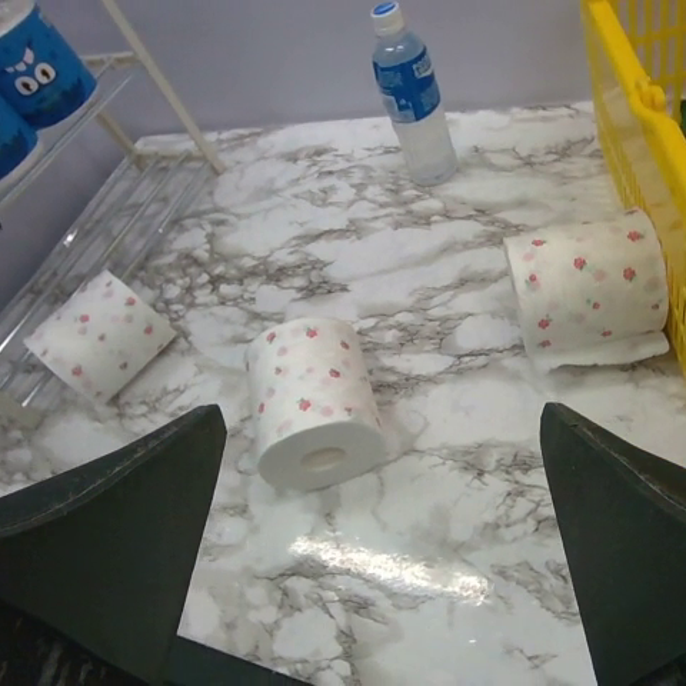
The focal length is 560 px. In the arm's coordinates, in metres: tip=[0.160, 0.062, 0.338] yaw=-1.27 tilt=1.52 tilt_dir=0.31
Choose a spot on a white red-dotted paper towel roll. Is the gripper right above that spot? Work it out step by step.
White red-dotted paper towel roll: at (319, 436)
Going straight down, the gripper lands at: (521, 636)
Error right in the image ≈ -0.129 m
Error up in the image ≈ 0.137 m
Image right, in the arm's axes = (cos(yaw), sin(yaw)) = (cos(-1.27), sin(-1.27)) = (0.296, -0.955)
Image up, in the arm's axes = (-sin(yaw), cos(yaw)) = (0.955, 0.296)
Move = error right × image right + error up × image up = -0.129 × (0.296, -0.955) + 0.137 × (0.955, 0.296) = (0.093, 0.164) m
Goal = tip + move = (0.160, 0.062) + (0.093, 0.164) = (0.253, 0.226) m
Length of the move = √(0.093² + 0.164²) = 0.189 m
Lined up (within 0.02 m)? 0.189 ≥ 0.02, so no
